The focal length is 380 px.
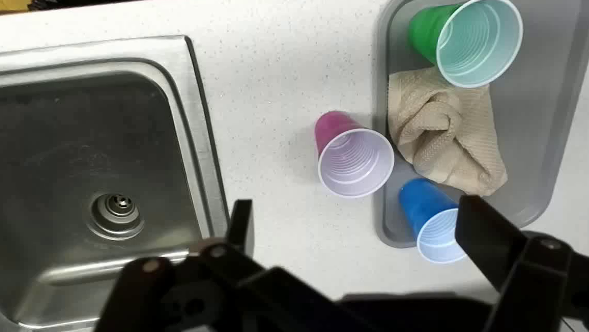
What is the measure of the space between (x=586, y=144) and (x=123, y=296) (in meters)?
0.743

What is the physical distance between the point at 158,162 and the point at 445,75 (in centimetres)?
41.4

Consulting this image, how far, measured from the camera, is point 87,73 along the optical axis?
46.7cm

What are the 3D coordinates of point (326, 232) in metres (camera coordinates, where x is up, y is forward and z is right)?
(-0.112, 0.636, 0.053)

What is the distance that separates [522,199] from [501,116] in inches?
6.72

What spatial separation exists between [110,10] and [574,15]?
599mm

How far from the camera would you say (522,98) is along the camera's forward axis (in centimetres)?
57.3

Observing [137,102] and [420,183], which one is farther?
[420,183]

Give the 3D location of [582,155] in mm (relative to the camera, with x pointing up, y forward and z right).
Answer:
(17, 634, 469)

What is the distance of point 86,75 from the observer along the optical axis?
1.538 ft

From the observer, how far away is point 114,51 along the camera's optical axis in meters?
0.461

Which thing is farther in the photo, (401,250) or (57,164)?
(401,250)

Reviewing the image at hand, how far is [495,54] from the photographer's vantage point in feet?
1.377

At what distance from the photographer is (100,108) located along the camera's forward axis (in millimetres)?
514

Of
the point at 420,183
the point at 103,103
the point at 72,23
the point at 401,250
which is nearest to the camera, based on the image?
the point at 72,23

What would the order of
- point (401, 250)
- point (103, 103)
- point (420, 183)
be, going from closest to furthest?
1. point (103, 103)
2. point (420, 183)
3. point (401, 250)

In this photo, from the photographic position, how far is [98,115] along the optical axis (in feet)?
1.712

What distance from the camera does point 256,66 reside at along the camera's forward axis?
50.1 cm

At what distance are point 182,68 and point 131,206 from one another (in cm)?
28.3

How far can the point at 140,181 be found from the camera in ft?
1.995

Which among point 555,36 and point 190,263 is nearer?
point 190,263

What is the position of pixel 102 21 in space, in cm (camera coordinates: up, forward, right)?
(17.3, 45.2, -23.0)
